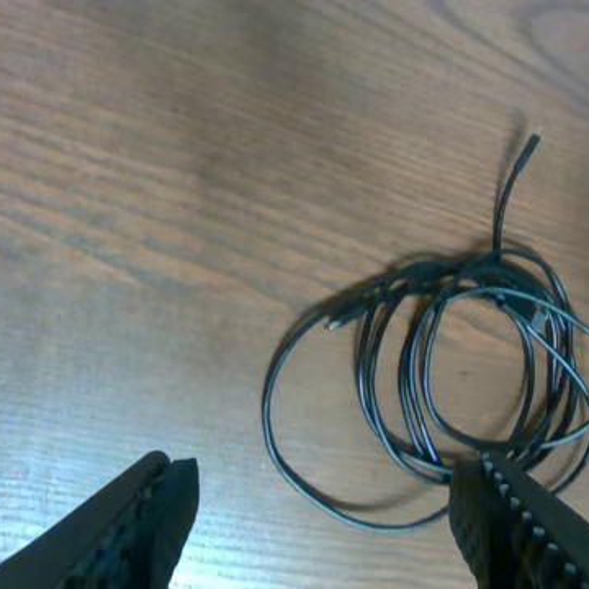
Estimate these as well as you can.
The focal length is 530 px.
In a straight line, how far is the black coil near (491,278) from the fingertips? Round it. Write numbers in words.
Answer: Twenty-nine centimetres
